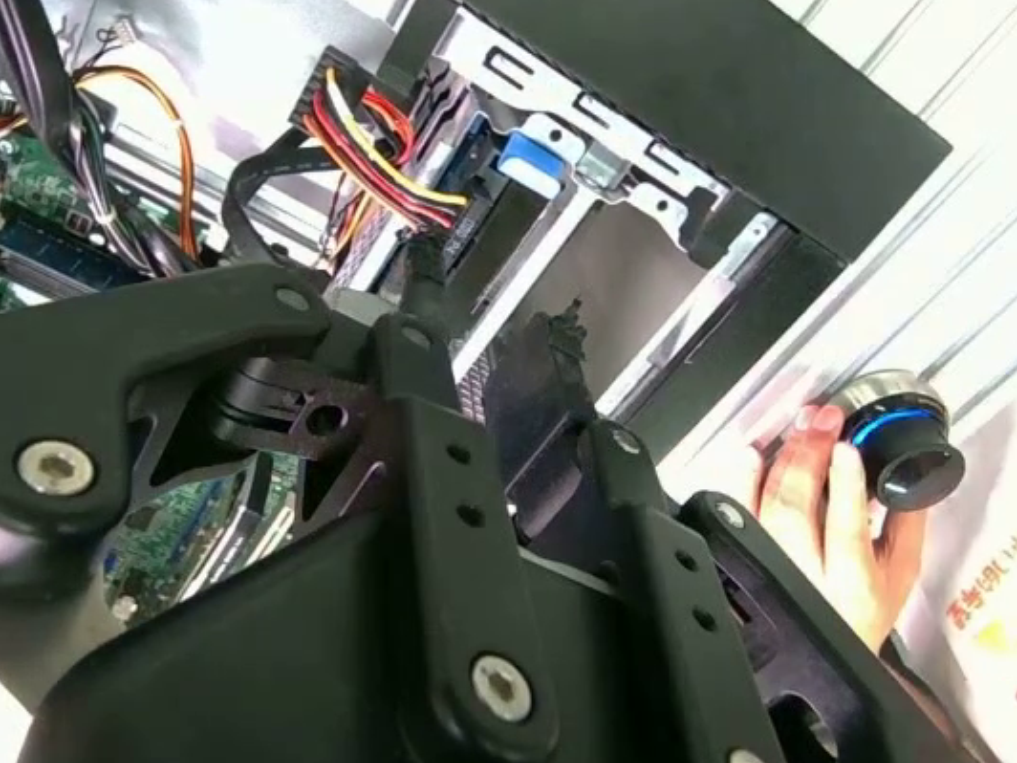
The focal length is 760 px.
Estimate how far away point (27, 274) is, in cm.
34.6
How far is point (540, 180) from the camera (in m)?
0.196
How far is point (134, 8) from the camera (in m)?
0.319
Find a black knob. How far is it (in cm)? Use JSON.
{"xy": [897, 423], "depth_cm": 40.2}
